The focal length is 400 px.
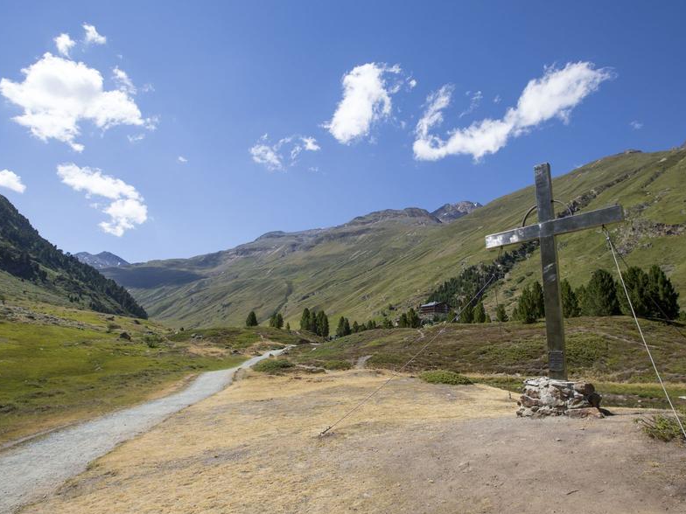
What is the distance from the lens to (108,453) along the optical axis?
17.8 m

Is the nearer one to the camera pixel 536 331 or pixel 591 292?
pixel 536 331

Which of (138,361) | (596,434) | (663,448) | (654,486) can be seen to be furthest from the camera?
(138,361)

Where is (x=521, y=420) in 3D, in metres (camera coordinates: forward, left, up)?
(13.49, -6.22, -5.68)

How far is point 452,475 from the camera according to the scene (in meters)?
9.87

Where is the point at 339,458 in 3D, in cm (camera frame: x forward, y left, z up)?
(1307, 10, -670)

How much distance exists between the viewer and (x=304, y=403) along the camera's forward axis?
25.1 m

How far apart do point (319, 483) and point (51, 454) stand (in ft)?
48.0

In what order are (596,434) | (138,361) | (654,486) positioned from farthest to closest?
1. (138,361)
2. (596,434)
3. (654,486)

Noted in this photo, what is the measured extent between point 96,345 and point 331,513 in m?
76.3

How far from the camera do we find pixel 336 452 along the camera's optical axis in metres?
13.8

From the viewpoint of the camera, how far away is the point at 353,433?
15993 mm

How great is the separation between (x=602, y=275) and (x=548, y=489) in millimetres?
59403

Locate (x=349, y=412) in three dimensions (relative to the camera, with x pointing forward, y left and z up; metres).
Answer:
(20.01, -0.37, -7.89)

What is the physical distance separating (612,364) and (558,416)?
23594mm

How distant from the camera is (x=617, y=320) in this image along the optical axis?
43633 millimetres

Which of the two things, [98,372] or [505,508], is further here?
[98,372]

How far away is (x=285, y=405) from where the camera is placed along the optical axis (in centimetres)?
2510

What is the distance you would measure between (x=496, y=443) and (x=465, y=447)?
0.92 m

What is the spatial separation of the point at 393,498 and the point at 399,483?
2.68 feet

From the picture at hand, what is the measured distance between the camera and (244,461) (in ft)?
46.6

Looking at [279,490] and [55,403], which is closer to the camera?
[279,490]

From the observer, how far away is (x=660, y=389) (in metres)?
23.9
